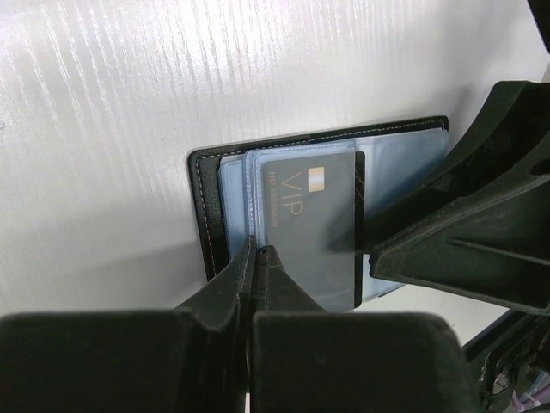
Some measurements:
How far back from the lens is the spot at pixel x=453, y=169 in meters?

Somewhere near 0.173 m.

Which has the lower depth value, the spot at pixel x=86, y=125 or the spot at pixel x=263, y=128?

The spot at pixel x=86, y=125, I think.

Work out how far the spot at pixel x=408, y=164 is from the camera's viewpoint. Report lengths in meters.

Roughly 0.183 m.

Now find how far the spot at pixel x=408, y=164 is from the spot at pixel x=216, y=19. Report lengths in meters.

0.121 m or so.

